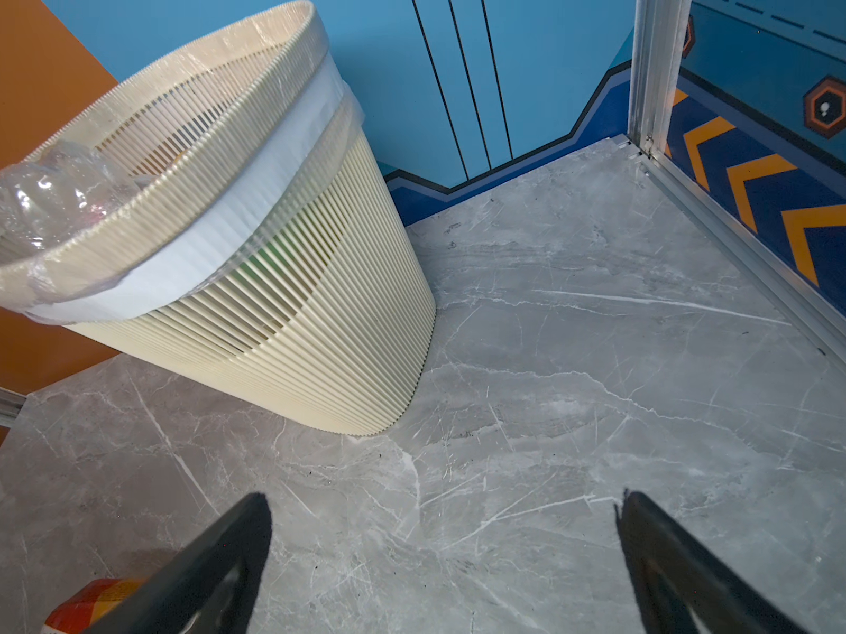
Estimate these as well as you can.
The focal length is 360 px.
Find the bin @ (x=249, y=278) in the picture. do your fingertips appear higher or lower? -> lower
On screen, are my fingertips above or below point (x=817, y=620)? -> above
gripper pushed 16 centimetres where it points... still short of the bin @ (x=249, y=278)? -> no
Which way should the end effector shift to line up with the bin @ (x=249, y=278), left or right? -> left
